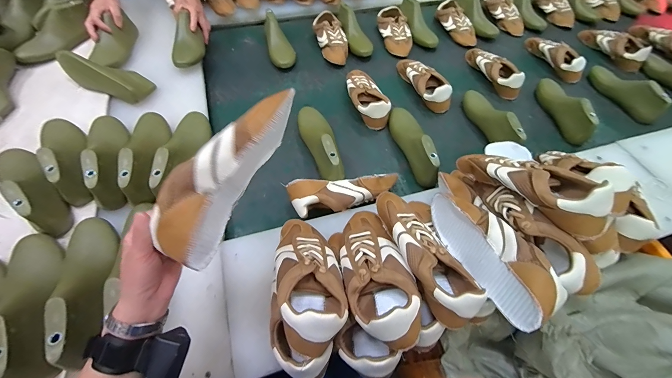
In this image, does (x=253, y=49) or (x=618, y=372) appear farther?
(x=253, y=49)

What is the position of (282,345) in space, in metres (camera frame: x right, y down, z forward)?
(-0.079, 0.232, 0.431)

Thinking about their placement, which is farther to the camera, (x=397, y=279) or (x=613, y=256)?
(x=613, y=256)

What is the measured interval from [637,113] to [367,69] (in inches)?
33.00

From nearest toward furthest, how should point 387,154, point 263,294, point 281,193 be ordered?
point 263,294
point 281,193
point 387,154

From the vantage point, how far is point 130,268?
30.7 cm

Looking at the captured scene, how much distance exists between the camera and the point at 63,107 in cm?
75.2

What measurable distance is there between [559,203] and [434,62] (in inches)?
30.45

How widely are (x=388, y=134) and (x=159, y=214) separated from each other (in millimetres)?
637

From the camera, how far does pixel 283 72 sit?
3.095ft

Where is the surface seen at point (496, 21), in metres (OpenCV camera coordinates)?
(0.651, -0.676, 1.178)

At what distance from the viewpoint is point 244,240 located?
57.7cm

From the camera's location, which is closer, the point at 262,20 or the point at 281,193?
the point at 281,193

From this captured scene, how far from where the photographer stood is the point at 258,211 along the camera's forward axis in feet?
2.187

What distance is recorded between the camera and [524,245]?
0.420 metres

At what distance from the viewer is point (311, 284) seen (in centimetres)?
44.7

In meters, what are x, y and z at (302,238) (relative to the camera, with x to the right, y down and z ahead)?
(-0.059, 0.086, 0.510)

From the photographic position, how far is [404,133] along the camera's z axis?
74.4 cm

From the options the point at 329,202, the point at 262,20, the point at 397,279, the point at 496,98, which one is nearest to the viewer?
the point at 397,279

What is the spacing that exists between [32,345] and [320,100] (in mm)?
787

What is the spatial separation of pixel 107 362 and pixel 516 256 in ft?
1.702

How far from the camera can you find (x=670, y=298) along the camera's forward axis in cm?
60.5

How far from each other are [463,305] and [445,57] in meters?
0.911
